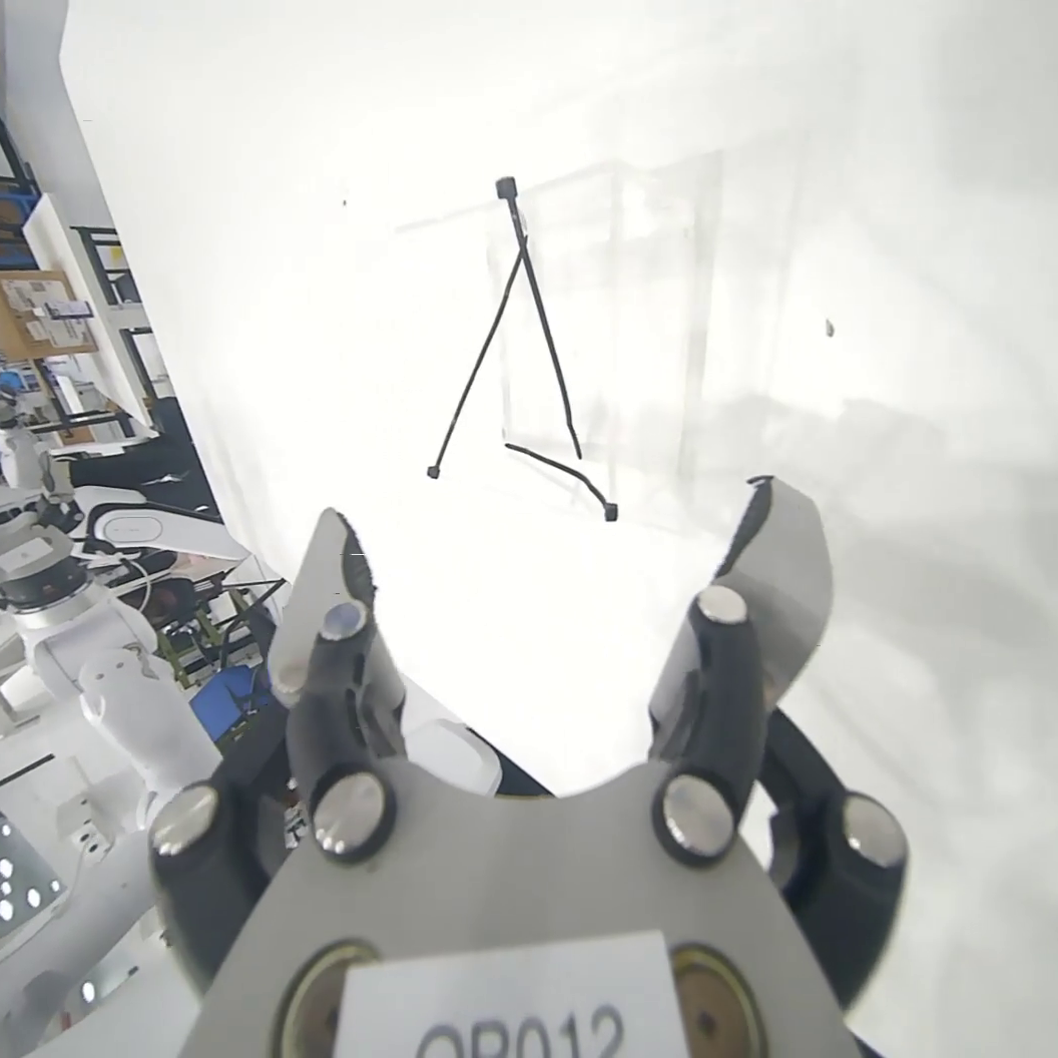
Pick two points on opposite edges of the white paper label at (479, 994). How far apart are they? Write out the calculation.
Actual span: about 3.3 cm
Opposite edges: (343, 994), (675, 994)
Span in pixels = 675 - 343 = 332 px
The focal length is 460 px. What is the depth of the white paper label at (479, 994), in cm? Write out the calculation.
Distance from the camera = focal length * actual span / span in pixels = 460 * 3.3 / 332 = 4.6 cm
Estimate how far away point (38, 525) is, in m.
0.454
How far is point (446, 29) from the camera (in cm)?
16.2
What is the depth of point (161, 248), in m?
0.460
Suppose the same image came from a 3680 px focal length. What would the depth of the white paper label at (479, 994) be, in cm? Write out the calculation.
Distance from the camera = focal length * actual span / span in pixels = 3680 * 3.3 / 332 = 36.6 cm
